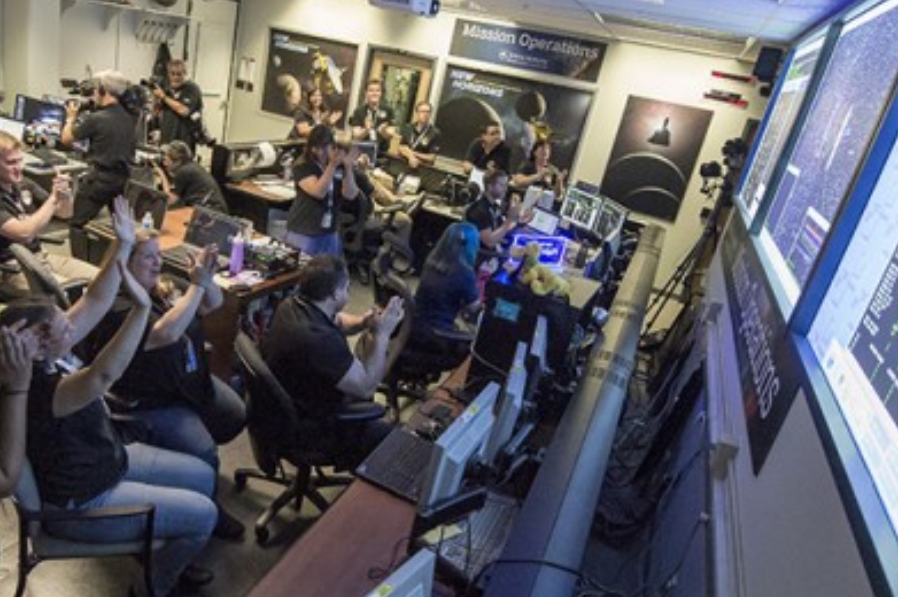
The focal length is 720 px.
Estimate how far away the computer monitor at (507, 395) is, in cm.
212.9
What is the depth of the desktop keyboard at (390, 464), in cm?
241.6
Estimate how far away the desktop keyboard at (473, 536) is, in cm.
213.1
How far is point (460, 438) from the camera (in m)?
1.721
